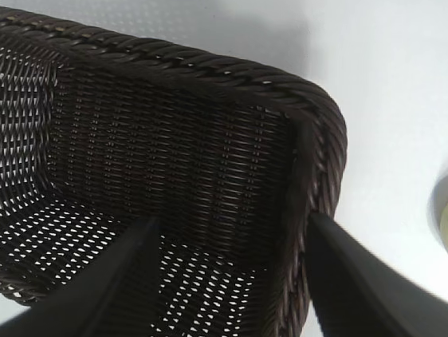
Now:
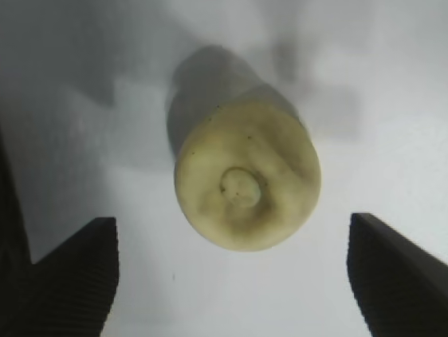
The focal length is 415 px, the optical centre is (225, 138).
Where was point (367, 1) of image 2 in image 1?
out of view
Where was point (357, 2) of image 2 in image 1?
out of view
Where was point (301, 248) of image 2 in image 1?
out of view
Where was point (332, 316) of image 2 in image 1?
out of view
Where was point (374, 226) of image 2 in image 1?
on the gripper
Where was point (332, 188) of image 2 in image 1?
out of view
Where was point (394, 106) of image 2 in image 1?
out of view
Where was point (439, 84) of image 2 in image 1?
out of view
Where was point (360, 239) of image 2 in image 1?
on the gripper
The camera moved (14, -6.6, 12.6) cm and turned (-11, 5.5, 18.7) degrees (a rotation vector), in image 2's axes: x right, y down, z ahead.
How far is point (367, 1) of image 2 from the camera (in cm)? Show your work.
Match in image 1: out of view, so can't triangulate
Depth ≈ 15.5 cm
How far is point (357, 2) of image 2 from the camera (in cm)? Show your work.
Match in image 1: out of view, so can't triangulate
Depth ≈ 15.5 cm
